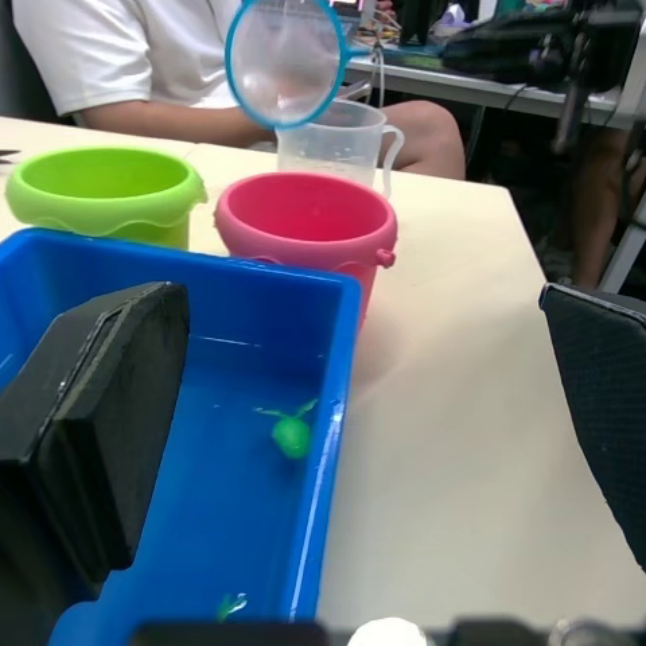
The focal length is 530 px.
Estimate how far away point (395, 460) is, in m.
0.276
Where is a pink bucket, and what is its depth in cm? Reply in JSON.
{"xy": [327, 222], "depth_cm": 35.8}
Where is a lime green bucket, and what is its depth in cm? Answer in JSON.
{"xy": [128, 205], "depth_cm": 29.2}
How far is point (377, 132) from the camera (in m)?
0.406
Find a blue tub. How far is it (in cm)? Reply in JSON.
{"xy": [238, 514], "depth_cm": 22.4}
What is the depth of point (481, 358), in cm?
35.8
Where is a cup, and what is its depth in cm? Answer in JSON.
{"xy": [339, 144], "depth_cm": 40.9}
